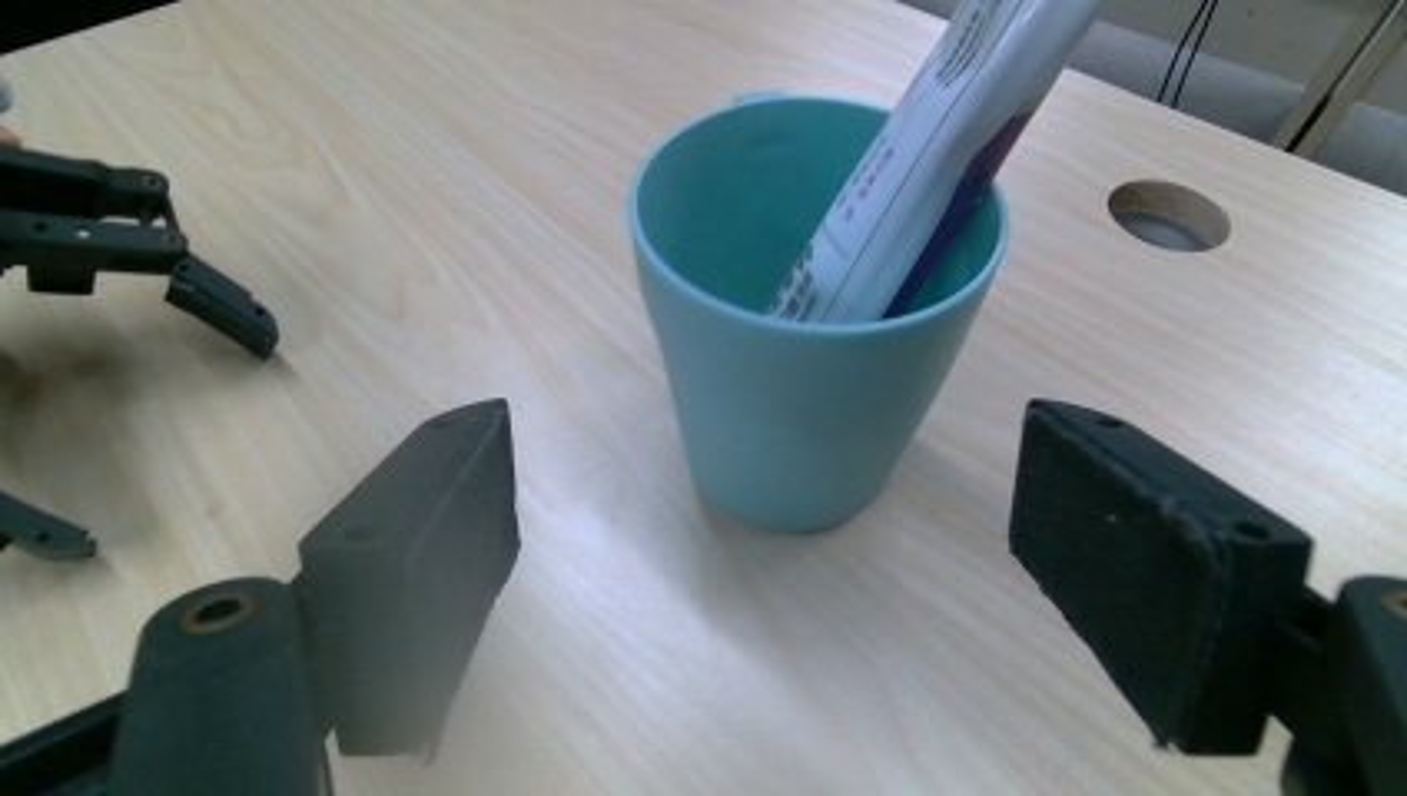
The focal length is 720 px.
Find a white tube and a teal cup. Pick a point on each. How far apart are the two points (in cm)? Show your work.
White tube: pixel (920, 177), depth ≈ 15.9 cm
Teal cup: pixel (804, 396), depth ≈ 15.8 cm
Offset in the image plane ≈ 5.5 cm
Depth offset = 15.9 - 15.8 = 0.1 cm
Total distance = √(offset in the image plane² + depth offset²) = √(5.5² + 0.1²) = 5.5 cm
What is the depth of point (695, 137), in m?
0.19
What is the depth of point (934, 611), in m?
0.21
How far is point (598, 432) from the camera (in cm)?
25.1
